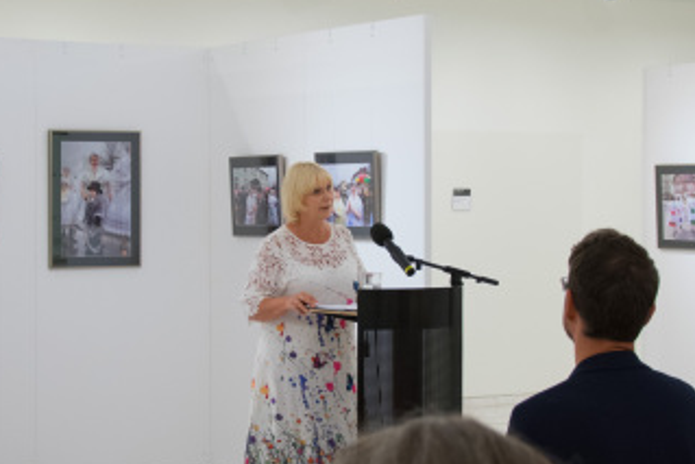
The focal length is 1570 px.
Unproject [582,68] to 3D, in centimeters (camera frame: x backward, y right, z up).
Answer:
(-1346, 202, 140)

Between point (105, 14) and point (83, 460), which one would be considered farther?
point (105, 14)

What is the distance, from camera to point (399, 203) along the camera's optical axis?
8.01 meters

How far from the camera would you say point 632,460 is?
3369 millimetres

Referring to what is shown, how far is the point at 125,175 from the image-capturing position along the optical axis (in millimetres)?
9469

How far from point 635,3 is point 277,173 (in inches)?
226

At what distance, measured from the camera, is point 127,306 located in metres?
9.53

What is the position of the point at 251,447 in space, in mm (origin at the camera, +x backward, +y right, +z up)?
(-7243, -442, -996)

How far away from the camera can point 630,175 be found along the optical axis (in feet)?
45.1

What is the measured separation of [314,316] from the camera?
23.4 feet

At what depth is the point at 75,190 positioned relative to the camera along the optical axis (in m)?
9.35

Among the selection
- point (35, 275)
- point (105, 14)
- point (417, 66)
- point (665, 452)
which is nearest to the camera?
point (665, 452)

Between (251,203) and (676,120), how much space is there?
3563 millimetres

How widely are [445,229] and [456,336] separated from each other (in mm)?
6038

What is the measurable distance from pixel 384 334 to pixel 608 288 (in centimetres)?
292

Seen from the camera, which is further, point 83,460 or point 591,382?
point 83,460

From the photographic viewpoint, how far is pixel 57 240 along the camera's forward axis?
30.6ft

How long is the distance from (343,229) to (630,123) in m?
6.95

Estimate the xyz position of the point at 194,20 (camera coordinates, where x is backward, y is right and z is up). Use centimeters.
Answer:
(-1180, -114, 158)

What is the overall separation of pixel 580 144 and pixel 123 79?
5.21 meters

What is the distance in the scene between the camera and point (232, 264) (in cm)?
953

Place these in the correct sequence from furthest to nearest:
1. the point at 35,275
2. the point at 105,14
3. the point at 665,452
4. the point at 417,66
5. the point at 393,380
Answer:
1. the point at 105,14
2. the point at 35,275
3. the point at 417,66
4. the point at 393,380
5. the point at 665,452
